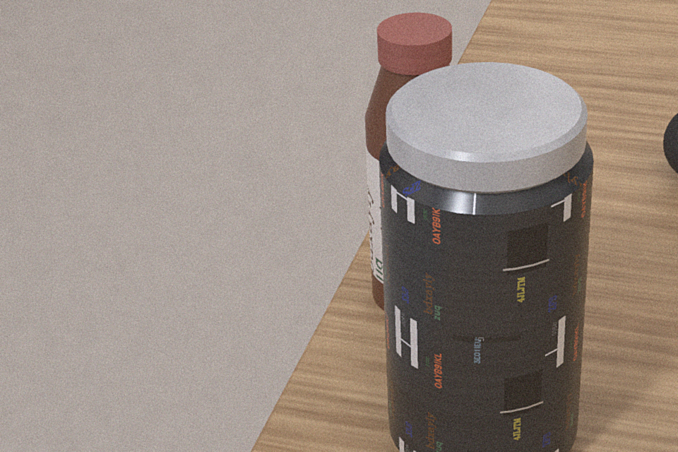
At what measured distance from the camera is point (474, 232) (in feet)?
1.518

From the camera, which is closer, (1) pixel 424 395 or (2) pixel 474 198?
(2) pixel 474 198

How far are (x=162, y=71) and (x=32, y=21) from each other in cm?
36.1

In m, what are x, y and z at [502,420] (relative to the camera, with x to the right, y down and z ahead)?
(0.058, 0.069, 0.507)

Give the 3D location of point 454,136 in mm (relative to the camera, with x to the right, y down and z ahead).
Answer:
(38, -29, 461)

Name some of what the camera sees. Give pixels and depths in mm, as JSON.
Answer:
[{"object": "jar", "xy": [485, 259], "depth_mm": 468}]

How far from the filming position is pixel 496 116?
0.471 m

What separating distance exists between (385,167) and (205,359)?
1.388 metres

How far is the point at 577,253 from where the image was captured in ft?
1.591

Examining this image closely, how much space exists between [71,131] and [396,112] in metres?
1.954

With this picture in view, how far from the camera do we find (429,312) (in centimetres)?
48.8

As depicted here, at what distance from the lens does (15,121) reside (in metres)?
2.408

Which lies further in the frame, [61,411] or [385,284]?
[61,411]

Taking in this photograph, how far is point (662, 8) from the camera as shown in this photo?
869 millimetres

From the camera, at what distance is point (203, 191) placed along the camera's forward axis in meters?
2.190

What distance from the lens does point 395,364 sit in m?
0.521

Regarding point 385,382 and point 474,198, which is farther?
point 385,382

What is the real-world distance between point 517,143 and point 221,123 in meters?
1.934
